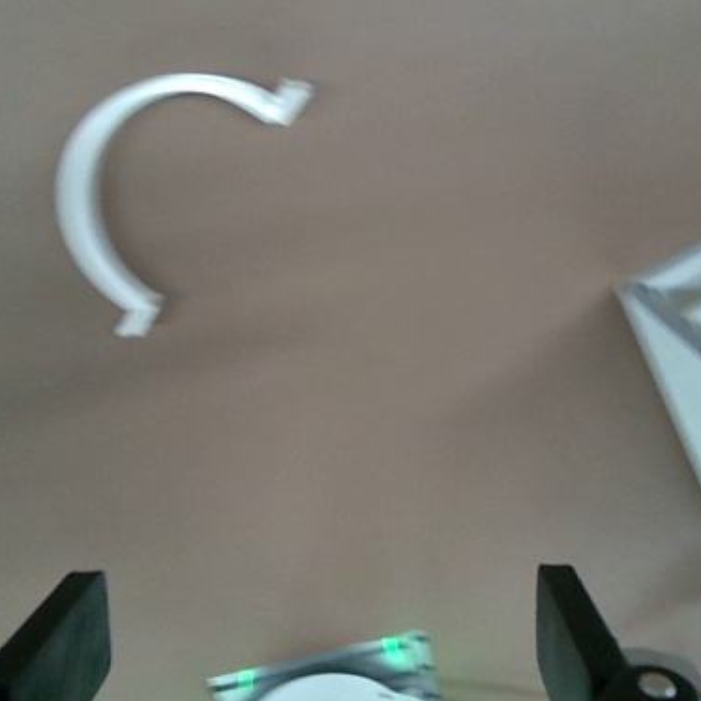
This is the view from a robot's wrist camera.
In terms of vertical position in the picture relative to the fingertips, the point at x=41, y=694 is further down.
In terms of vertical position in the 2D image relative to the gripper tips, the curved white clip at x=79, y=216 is further up.
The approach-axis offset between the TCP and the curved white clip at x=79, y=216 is 0.301 m.
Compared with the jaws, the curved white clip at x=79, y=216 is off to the left.
